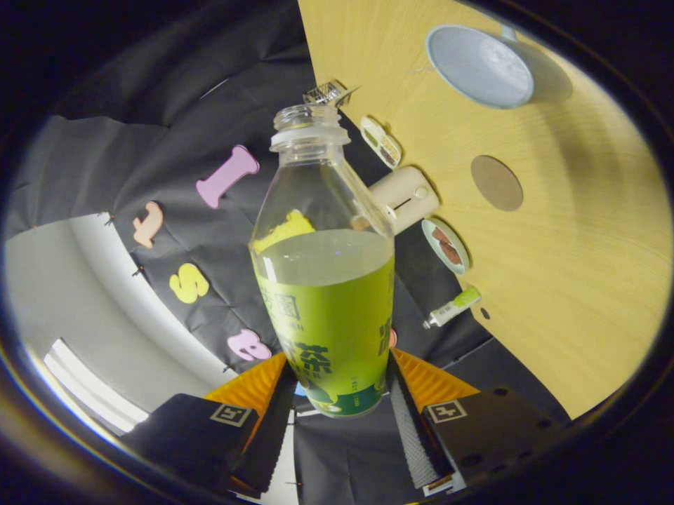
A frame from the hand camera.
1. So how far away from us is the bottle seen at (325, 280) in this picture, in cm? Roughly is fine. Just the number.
7
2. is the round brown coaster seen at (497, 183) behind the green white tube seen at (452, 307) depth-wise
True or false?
false
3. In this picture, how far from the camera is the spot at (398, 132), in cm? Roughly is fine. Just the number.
50
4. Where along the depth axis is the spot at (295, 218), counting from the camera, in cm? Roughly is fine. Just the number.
7
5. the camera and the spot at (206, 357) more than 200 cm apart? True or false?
false
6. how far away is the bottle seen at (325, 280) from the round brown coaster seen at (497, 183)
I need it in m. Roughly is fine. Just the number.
0.38
